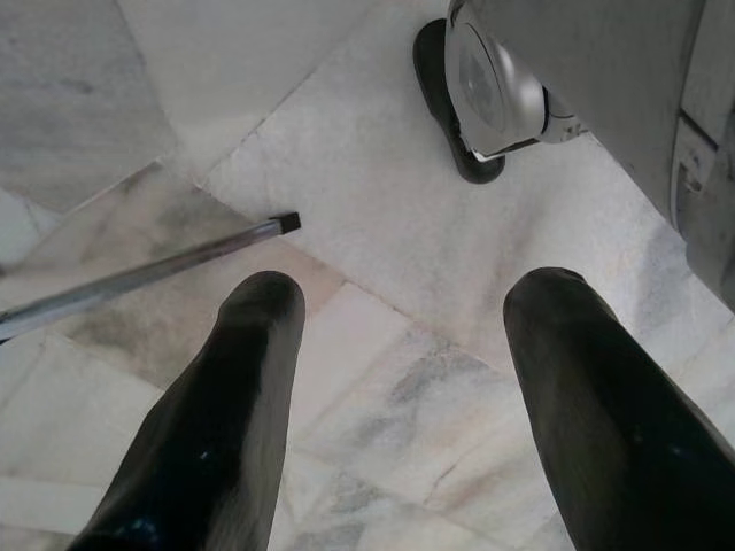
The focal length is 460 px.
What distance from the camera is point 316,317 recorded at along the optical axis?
24.58 inches

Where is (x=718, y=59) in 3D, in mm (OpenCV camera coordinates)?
(54, -35, 75)

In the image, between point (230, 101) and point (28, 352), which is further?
point (28, 352)

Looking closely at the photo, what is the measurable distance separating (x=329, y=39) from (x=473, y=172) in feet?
0.721

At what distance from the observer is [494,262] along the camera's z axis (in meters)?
0.597

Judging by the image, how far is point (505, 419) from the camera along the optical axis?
26.72 inches

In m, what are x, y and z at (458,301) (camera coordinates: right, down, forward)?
(0.110, 0.029, 0.616)

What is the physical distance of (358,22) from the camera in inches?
19.91

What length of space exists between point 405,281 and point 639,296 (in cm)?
30.6

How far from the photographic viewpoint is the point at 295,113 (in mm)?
538

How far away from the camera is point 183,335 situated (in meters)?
0.634

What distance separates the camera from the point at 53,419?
68.3 cm

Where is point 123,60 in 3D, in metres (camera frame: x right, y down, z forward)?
(-0.285, -0.247, 0.516)

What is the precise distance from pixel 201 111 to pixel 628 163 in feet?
1.720

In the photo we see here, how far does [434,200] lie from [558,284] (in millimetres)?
488

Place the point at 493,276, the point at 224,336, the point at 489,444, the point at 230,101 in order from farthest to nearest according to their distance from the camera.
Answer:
the point at 489,444 → the point at 493,276 → the point at 230,101 → the point at 224,336

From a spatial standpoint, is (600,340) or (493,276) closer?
(600,340)

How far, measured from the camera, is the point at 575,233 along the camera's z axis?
58.2cm

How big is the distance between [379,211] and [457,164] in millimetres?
109

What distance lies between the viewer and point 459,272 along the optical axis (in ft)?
1.976

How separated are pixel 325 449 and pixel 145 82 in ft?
1.788

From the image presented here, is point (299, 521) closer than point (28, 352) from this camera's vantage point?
No

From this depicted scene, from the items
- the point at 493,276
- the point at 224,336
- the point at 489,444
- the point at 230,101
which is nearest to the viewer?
the point at 224,336
